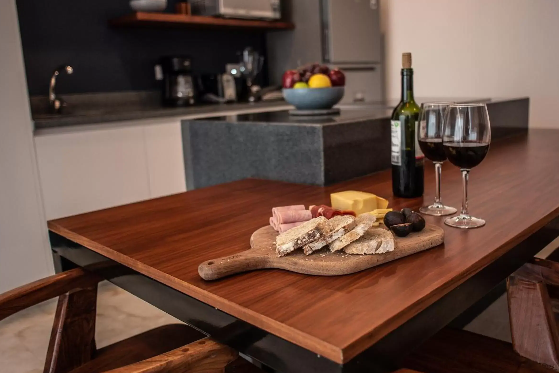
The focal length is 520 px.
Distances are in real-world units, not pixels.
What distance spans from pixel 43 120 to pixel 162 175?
72cm

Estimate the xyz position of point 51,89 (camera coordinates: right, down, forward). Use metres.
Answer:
(-1.36, -0.58, 3.16)

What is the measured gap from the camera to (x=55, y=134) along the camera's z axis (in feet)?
8.53

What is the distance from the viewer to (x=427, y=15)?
14.2 feet

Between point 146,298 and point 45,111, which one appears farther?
point 45,111

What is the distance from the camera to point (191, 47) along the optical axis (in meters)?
4.10

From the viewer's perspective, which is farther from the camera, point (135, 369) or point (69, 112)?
point (69, 112)

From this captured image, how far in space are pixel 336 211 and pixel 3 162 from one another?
6.59 ft

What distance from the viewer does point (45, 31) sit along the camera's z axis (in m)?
3.32

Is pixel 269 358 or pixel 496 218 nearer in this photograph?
pixel 269 358

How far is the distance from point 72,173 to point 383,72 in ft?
9.95

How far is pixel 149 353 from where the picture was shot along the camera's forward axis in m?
1.13

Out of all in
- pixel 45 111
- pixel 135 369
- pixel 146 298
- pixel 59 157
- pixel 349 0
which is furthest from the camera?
pixel 349 0

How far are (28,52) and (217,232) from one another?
2772 mm

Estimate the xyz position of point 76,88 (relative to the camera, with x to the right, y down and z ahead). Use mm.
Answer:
(-1348, -654, 3497)

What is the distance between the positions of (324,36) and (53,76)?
199cm

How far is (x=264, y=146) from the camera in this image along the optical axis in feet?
5.43

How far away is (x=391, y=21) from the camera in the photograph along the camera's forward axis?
181 inches

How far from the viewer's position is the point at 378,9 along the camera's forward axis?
4.43m

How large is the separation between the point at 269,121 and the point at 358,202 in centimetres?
72

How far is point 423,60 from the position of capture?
444 cm

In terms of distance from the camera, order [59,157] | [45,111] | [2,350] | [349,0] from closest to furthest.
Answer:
[2,350]
[59,157]
[45,111]
[349,0]

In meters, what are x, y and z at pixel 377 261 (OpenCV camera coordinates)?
(0.15, 0.12, 0.80)
